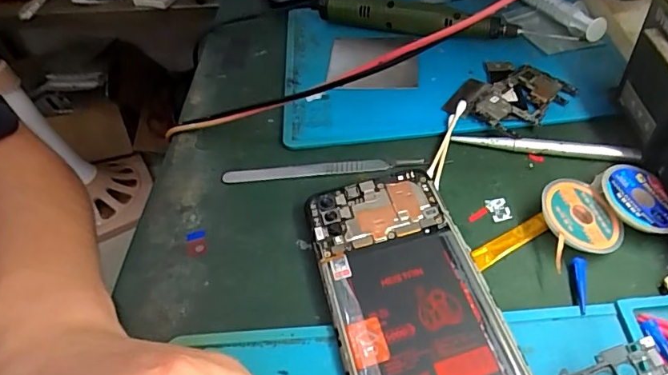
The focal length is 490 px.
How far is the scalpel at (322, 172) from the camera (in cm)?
29.4
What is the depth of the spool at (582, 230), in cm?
25.5
